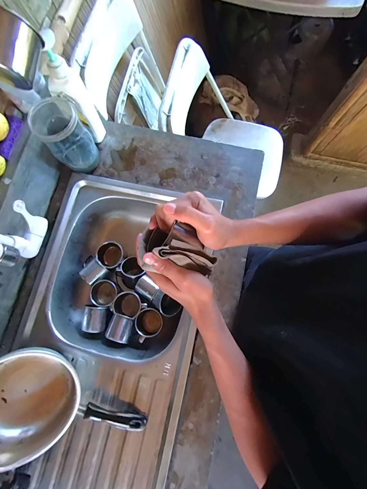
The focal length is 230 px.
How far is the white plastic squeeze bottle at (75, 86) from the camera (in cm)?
51.1
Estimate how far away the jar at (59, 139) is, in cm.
53.5
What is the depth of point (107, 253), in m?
0.619
